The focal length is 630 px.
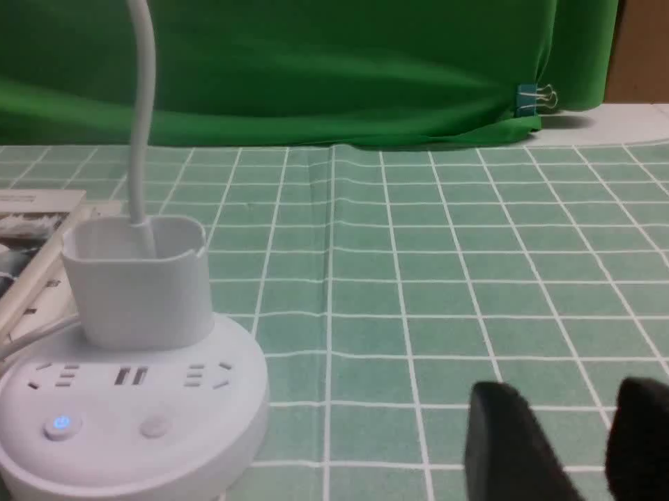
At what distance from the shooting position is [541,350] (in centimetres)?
38.1

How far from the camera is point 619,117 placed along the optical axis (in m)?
0.711

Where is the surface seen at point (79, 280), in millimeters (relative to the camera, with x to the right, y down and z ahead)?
(-126, 15, 313)

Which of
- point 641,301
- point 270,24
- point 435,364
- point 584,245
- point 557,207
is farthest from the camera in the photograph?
point 270,24

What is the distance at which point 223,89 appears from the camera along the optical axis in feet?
2.088

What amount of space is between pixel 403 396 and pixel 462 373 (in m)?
0.040

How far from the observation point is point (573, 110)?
0.653 m

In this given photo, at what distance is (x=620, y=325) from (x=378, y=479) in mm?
197

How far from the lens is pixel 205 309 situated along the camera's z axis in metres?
0.338

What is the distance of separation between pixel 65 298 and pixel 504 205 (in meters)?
0.348

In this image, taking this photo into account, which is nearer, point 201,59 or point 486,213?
point 486,213

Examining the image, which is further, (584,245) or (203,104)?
(203,104)

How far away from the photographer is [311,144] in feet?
2.119

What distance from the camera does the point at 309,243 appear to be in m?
0.485

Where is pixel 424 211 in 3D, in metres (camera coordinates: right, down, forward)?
(0.075, -0.032, 0.526)

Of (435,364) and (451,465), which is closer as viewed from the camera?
(451,465)

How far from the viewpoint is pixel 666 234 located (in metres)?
0.494

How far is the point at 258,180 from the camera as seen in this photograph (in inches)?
22.76

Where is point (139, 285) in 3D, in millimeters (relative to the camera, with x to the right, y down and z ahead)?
(-96, 17, 312)

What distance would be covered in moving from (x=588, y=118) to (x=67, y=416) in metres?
0.621

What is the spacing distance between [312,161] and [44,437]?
38.7 centimetres

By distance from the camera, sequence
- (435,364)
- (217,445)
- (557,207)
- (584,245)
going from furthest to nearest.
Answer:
(557,207)
(584,245)
(435,364)
(217,445)

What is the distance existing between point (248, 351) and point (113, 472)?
0.304 ft
